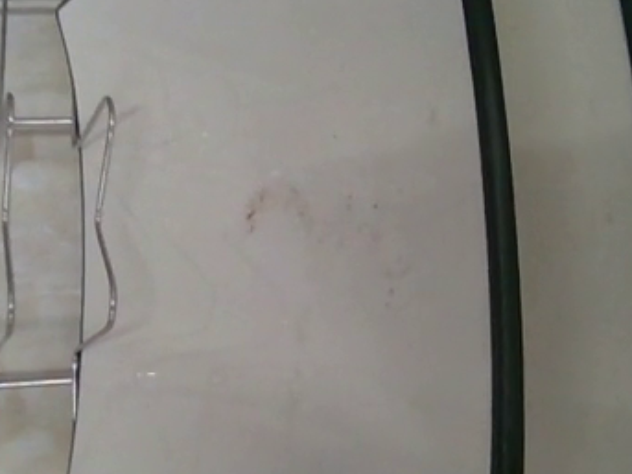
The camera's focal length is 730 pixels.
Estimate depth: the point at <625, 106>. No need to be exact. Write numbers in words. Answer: Twelve centimetres.
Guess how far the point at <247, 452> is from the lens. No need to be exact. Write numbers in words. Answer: Eighteen centimetres.
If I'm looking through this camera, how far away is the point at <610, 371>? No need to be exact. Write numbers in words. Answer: Twelve centimetres.
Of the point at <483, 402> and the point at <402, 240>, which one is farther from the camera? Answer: The point at <402, 240>.
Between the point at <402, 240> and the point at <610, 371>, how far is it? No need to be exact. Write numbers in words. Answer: Four centimetres.
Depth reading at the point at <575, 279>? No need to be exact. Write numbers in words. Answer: Twelve centimetres.
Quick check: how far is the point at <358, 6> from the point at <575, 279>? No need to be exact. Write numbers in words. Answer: Seven centimetres.
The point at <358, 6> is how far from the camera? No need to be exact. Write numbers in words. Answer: Fifteen centimetres.
